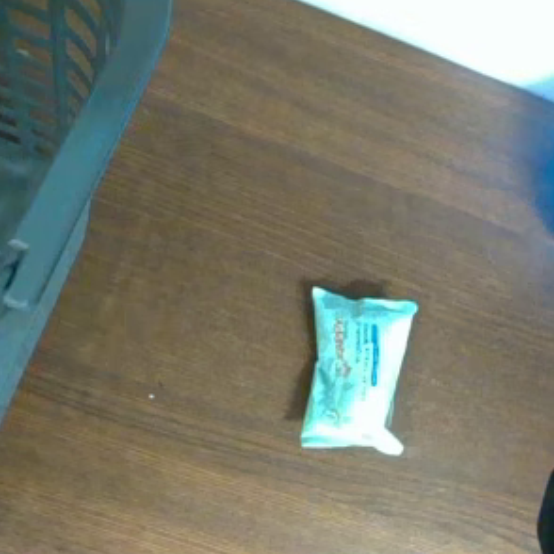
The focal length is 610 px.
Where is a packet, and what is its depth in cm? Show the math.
Location: (364, 325)
Opposite edges: (351, 445), (364, 301)
Apparent span = √((364 - 351)² + (445 - 301)²) = 145 px
Real span ≈ 11.6 cm
Distance = focal length · real span / apparent span = 610 · 11.6 / 145 = 48.8 cm
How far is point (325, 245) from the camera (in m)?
0.528
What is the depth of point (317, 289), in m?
0.509
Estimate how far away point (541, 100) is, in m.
0.603
